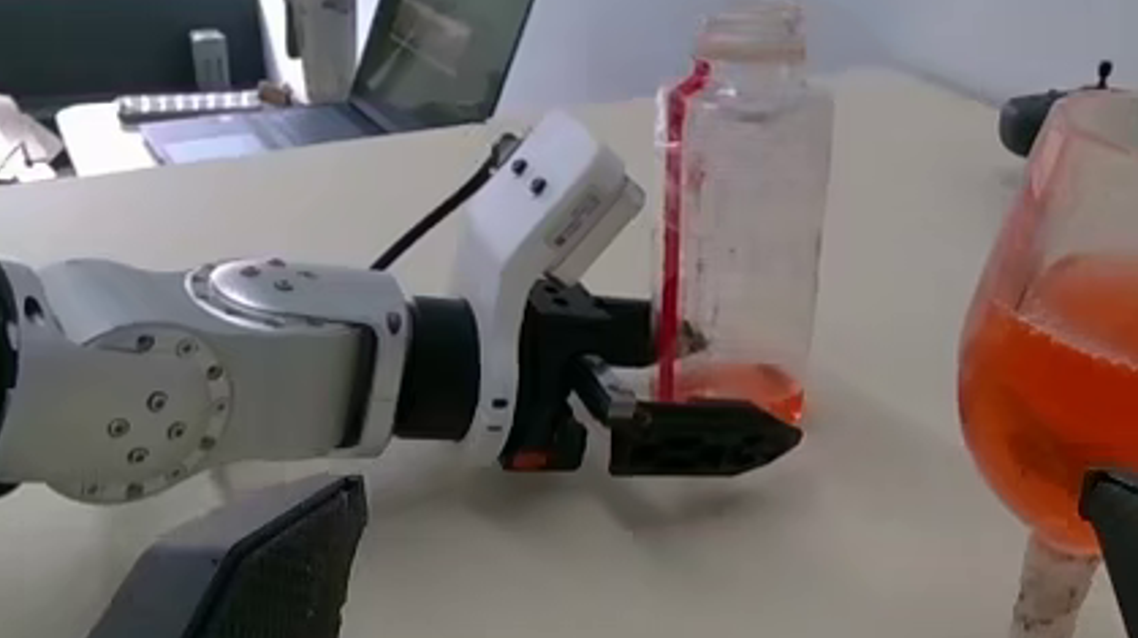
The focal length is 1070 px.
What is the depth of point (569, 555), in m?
0.358
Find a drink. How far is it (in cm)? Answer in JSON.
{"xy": [1125, 359], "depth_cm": 19.7}
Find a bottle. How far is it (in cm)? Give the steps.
Pixel: (745, 123)
Edge pixels: (738, 396), (748, 0)
Size in the image = sqrt((748 - 738)^2 + (396 - 0)^2) = 396 px
Real size: about 13.2 cm
Depth = focal length * real size / size in the image = 1070 * 13.2 / 396 = 35.7 cm
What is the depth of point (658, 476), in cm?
36.9
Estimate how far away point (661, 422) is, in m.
0.359
